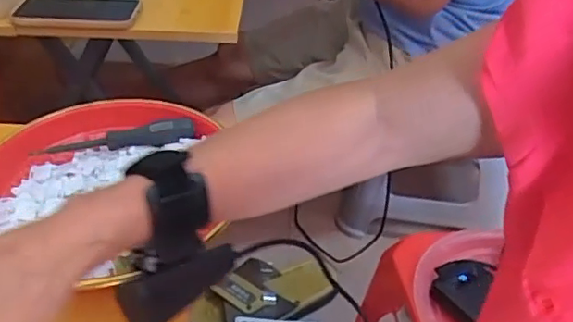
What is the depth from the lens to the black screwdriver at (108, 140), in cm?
50.5
